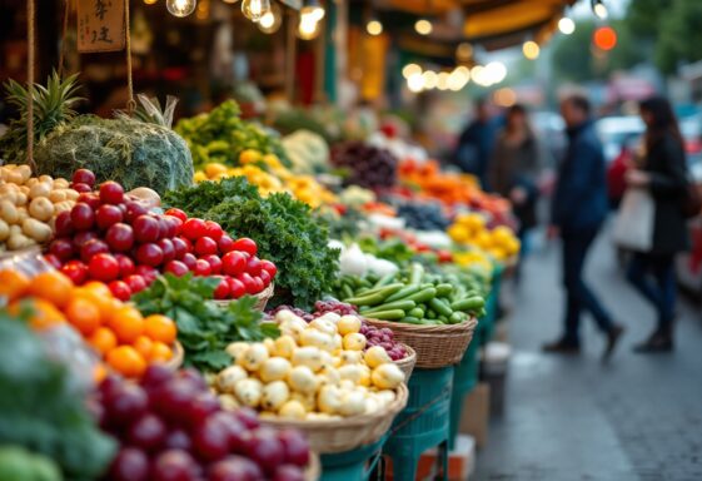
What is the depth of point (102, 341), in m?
2.648
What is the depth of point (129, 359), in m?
2.607
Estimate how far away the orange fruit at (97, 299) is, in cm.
278.3
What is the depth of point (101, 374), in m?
2.449
